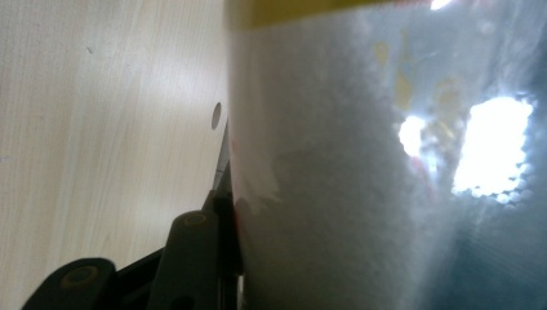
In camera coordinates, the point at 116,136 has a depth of 23.1 centimetres.
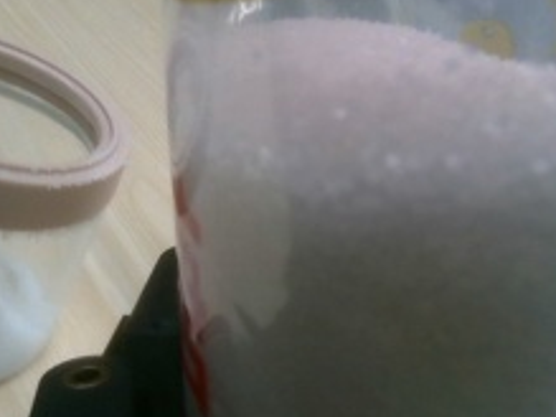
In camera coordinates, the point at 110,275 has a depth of 25.6 centimetres.
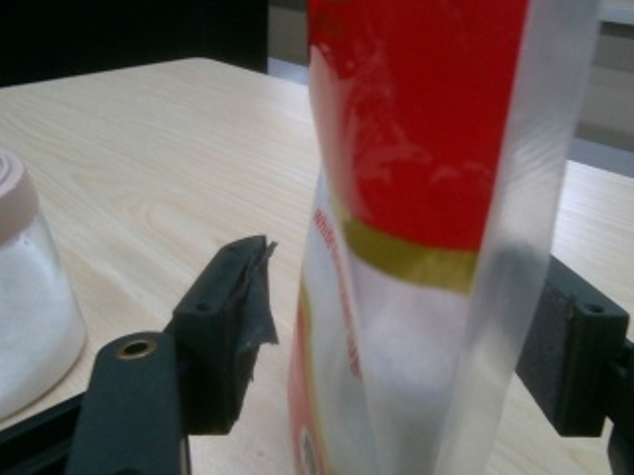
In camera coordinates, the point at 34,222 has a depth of 17.0 centimetres.
